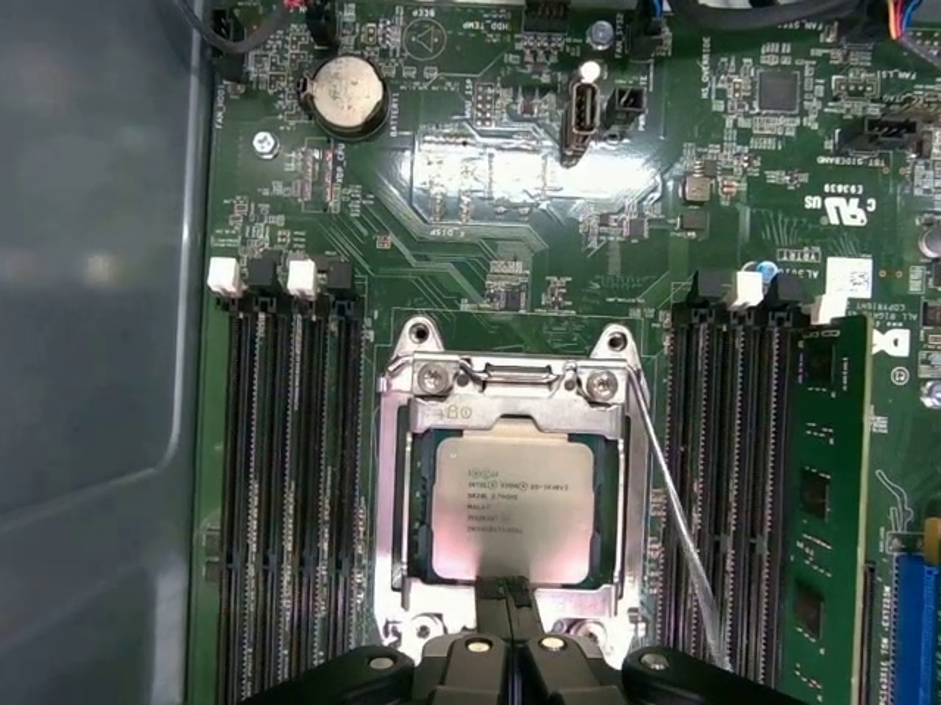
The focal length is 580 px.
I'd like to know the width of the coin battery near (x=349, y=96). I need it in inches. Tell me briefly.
Side to side, the width of the coin battery near (x=349, y=96) is about 0.9in.

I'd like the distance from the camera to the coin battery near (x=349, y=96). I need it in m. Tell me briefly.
The distance between the lens and the coin battery near (x=349, y=96) is 0.160m.

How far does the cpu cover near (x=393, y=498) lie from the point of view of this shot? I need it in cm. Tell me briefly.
In this image, the depth of the cpu cover near (x=393, y=498) is roughly 16.3cm.

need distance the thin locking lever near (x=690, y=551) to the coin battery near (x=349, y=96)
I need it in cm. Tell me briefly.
Between the thin locking lever near (x=690, y=551) and the coin battery near (x=349, y=96), the distance is 15.9cm.

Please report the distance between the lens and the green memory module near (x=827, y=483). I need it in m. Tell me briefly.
The green memory module near (x=827, y=483) sits 0.143m from the camera.

